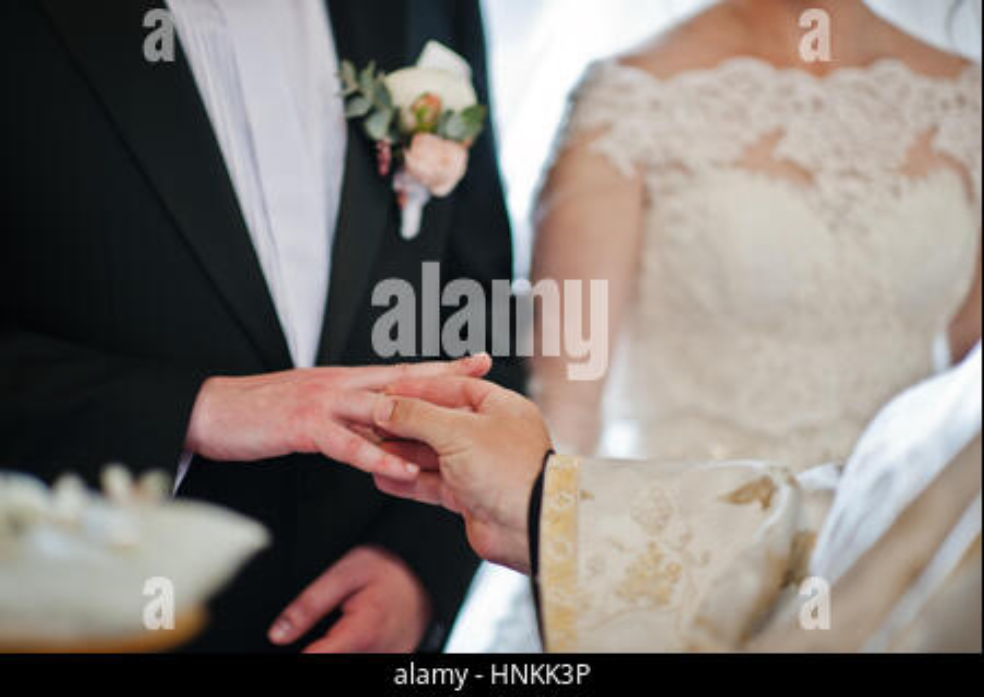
- the boutonniere at (418,125) span across: 3.4 inches
